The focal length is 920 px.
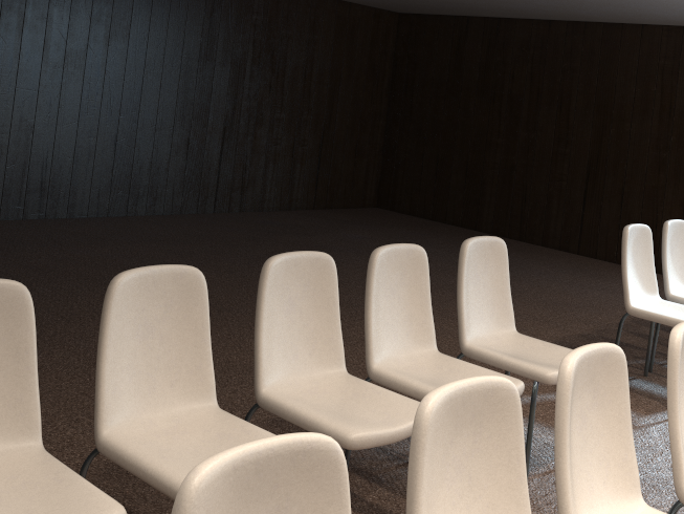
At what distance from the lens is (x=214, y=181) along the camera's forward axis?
957 cm

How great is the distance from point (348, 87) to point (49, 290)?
5.64 meters

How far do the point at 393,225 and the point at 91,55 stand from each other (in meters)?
3.87

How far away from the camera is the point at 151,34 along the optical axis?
8.57 meters

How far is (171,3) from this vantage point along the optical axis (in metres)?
8.65

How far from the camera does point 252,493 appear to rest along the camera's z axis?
163 cm

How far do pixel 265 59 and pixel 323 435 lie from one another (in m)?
8.40

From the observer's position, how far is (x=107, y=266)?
673 centimetres

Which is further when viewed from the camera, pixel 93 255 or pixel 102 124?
pixel 102 124

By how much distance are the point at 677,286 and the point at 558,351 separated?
207cm

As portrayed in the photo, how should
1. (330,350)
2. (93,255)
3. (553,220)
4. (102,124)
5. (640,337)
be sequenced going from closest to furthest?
(330,350)
(640,337)
(93,255)
(102,124)
(553,220)

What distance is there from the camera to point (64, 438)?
12.5 feet

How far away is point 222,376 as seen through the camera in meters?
4.75

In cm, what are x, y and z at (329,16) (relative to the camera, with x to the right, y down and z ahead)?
(-15, -273, 1027)

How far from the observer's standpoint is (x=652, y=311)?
5.14 m

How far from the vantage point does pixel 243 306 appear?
6.10m

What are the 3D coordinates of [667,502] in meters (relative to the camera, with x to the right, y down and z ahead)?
(1.30, 0.95, 3.92)

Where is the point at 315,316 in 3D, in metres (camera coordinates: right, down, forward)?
(-0.09, 0.20, 3.39)

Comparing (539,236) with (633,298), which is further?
(539,236)

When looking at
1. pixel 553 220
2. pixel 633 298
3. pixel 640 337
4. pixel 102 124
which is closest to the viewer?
pixel 633 298

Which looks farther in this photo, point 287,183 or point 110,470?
point 287,183

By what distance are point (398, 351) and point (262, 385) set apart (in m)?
0.75

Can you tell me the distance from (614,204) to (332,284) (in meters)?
6.74
